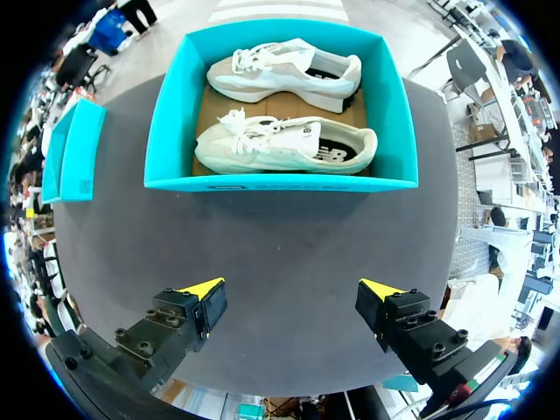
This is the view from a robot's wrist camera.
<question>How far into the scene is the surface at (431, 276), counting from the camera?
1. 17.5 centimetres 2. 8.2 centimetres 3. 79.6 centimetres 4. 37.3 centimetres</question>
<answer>4.</answer>
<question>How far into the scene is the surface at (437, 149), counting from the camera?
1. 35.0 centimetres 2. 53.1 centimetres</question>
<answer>1.</answer>
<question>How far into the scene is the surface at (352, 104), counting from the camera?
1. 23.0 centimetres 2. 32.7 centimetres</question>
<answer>2.</answer>
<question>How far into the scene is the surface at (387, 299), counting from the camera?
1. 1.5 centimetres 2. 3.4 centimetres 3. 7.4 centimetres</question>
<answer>3.</answer>
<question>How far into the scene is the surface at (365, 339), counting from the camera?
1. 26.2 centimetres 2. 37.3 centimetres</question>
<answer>2.</answer>
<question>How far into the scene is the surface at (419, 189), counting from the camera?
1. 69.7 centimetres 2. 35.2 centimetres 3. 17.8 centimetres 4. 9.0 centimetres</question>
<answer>2.</answer>
